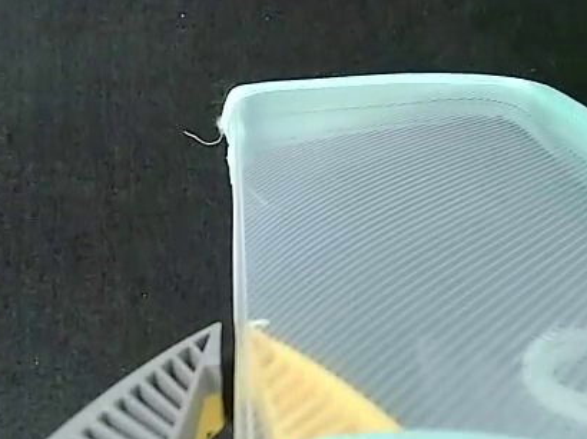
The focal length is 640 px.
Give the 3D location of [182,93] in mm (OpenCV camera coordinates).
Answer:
(-47, -53, 273)

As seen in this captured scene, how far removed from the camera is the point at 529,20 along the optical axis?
0.27 m

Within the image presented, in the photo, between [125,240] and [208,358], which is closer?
[208,358]

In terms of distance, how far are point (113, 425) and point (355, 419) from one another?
0.04m

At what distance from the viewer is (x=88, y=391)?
10.28 inches

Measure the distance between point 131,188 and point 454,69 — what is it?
0.463ft

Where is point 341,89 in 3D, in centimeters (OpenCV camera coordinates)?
(1.7, -4.8, 24.0)

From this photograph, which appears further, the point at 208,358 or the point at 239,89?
the point at 239,89

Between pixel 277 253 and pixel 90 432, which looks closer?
pixel 90 432

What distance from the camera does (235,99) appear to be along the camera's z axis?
0.807 feet

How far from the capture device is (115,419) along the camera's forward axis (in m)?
0.10

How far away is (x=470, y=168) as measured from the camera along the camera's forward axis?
22.6cm

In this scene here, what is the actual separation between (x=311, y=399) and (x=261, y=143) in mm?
143

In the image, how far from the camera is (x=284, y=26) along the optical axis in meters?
0.27

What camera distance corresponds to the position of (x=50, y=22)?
280 mm

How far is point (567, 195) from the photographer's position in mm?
215

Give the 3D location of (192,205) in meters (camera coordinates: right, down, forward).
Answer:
(-0.042, -0.006, 0.267)

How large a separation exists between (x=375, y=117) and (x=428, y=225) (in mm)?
49

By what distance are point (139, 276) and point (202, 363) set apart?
0.492 feet

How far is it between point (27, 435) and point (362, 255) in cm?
16.1

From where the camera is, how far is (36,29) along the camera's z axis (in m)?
0.28
